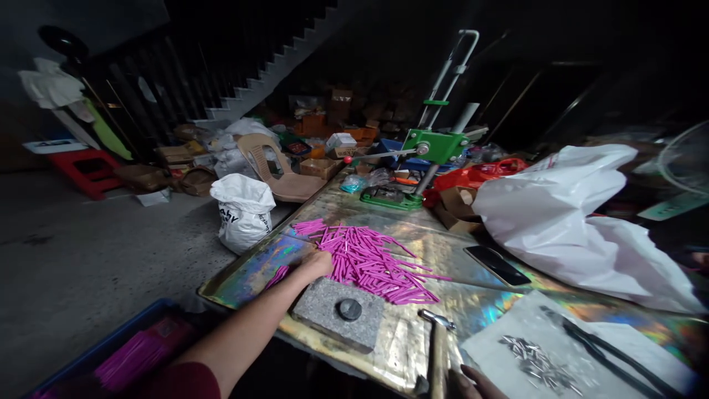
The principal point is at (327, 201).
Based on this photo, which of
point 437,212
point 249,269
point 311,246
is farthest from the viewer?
point 437,212

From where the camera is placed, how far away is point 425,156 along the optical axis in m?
0.635

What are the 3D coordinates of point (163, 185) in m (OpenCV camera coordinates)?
(-1.704, -0.225, 1.794)

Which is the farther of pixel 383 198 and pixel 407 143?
pixel 383 198

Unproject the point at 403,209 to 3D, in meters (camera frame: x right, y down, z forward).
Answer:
(0.340, 0.049, 0.762)

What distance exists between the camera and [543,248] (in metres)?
0.461

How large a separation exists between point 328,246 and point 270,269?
178mm

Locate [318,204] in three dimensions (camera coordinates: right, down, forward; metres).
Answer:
(-0.035, 0.017, 0.763)

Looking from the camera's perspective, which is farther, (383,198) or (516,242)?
(383,198)

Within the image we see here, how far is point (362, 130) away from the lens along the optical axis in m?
4.006

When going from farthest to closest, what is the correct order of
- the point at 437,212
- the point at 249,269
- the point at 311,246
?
the point at 437,212, the point at 311,246, the point at 249,269

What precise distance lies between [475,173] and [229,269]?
97.2 cm

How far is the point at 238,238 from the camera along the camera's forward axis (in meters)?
0.896

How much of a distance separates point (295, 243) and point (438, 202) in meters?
0.617

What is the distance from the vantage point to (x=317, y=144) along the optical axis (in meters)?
3.298

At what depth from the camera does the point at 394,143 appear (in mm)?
1063

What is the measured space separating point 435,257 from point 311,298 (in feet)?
1.312

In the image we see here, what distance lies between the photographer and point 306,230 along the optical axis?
0.591m

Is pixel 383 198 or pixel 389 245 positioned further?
pixel 383 198

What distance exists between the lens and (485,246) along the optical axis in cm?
56.9

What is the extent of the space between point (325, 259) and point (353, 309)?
129 mm

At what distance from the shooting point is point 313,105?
392.2cm

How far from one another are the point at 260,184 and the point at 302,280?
2.578ft
